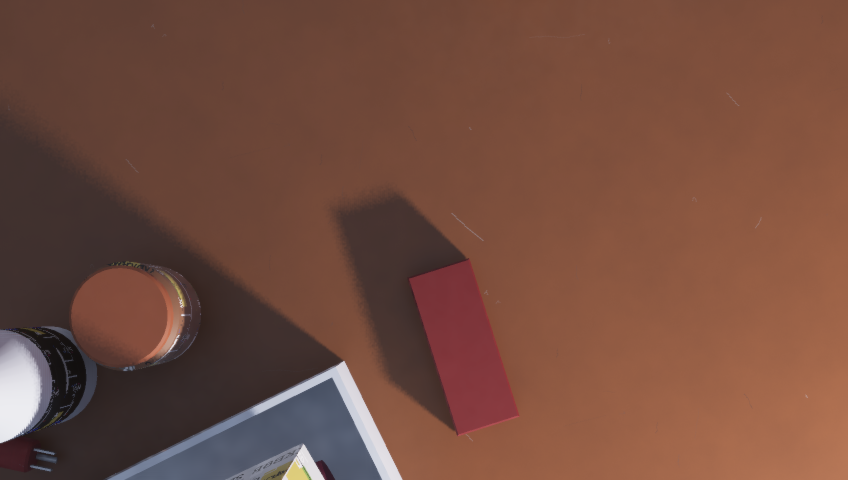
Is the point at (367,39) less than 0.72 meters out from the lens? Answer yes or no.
No.
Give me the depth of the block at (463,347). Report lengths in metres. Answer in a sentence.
The estimated depth of the block at (463,347) from the camera is 1.20 meters.
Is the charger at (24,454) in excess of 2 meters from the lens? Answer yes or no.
No.
